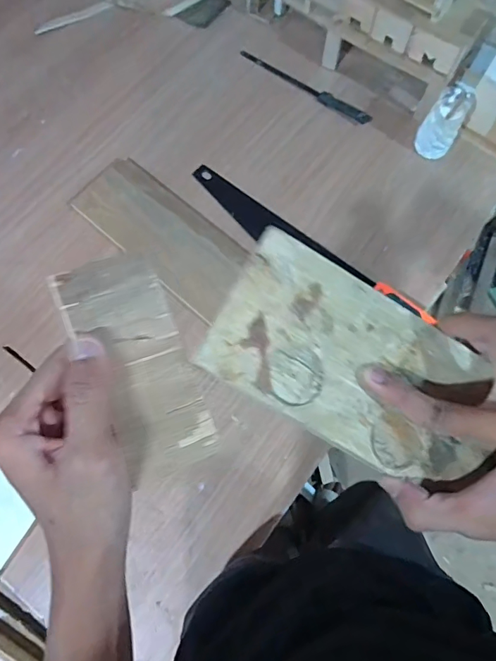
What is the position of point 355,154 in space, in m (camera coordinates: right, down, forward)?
(0.196, -0.321, 0.844)

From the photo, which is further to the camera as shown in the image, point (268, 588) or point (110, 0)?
point (110, 0)

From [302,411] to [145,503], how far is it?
0.50 m

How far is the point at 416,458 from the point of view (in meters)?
0.28

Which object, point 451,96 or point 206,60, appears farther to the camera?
point 206,60

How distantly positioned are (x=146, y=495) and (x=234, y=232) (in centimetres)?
45.3

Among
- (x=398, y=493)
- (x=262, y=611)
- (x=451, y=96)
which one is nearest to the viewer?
(x=398, y=493)

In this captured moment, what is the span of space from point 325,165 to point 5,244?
58.5cm

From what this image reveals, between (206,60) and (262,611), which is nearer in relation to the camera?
(262,611)

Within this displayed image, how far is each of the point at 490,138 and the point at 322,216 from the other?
360 mm

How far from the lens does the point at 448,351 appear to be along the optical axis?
28.8cm

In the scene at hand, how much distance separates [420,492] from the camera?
0.862 feet

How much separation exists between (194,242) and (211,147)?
0.688ft

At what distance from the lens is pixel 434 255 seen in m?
0.81

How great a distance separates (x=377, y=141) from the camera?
856 mm

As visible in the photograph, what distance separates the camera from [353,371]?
0.27 m

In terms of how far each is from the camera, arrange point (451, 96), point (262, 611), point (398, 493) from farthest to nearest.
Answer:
point (451, 96) → point (262, 611) → point (398, 493)

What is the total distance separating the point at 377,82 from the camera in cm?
91.9

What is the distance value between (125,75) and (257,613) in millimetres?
946

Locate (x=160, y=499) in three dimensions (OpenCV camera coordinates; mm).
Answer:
(-129, 250, 680)

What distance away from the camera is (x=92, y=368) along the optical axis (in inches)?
9.24

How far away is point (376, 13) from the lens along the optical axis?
78.4 centimetres

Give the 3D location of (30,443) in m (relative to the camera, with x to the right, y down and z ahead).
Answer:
(-0.109, 0.057, 0.232)
